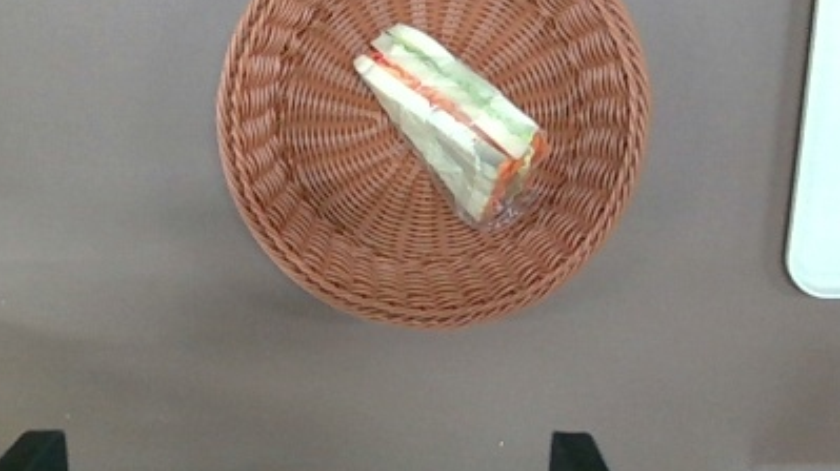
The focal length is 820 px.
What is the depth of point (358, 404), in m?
0.653
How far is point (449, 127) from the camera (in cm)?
51.7
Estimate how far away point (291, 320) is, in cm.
64.0
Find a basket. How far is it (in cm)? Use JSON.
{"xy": [340, 202], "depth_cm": 60.9}
